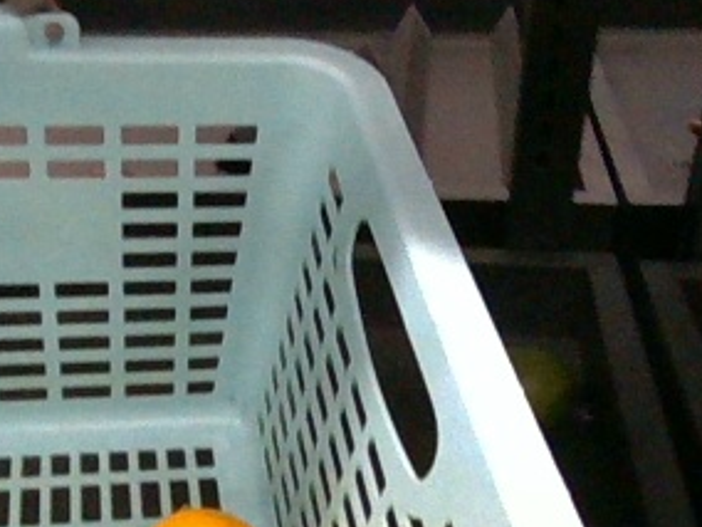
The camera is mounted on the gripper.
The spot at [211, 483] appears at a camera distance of 0.452 meters.
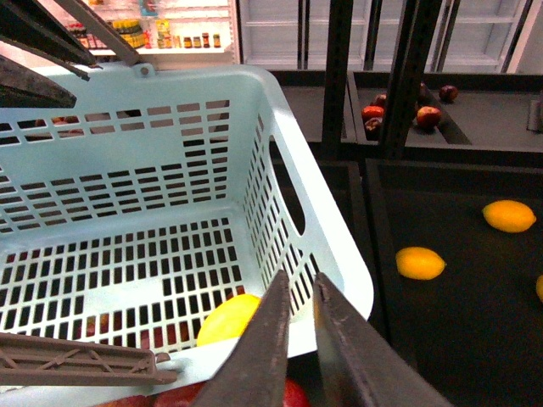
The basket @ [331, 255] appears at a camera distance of 0.219 meters.
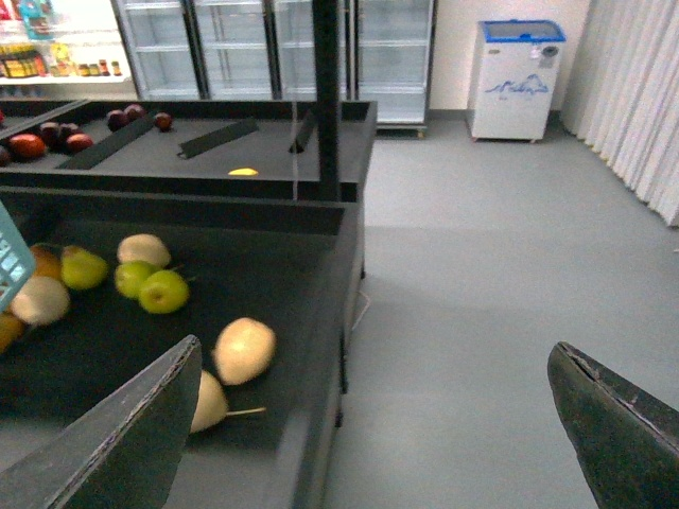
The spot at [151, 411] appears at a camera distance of 0.076 meters.
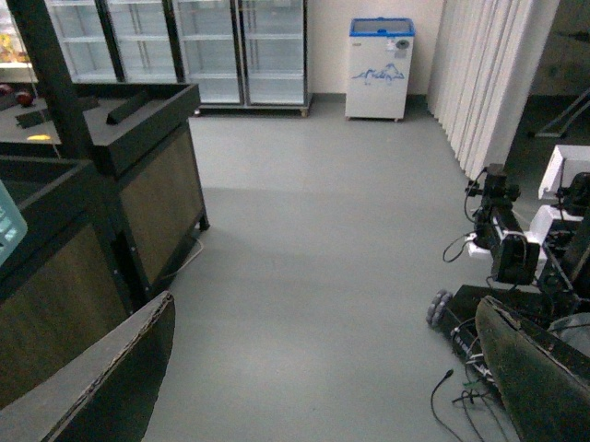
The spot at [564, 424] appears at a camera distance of 0.072 meters.
